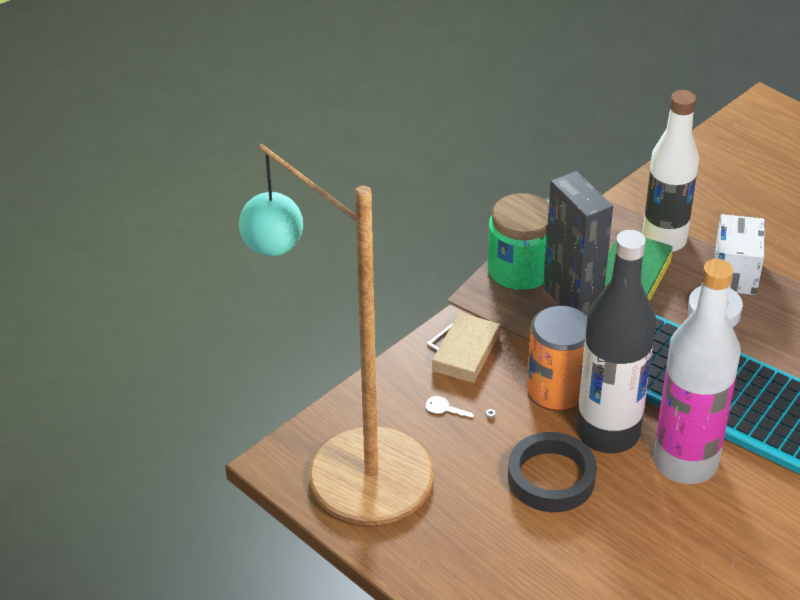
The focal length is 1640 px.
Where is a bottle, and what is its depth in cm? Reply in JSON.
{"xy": [617, 354], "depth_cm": 181.4}
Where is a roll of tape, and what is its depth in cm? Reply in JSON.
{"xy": [546, 496], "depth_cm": 184.9}
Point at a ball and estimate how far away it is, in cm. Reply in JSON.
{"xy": [271, 224], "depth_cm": 168.4}
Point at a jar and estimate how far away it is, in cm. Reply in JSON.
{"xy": [518, 241], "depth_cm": 206.9}
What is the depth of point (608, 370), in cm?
183.5
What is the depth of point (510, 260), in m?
2.089
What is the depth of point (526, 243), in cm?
206.8
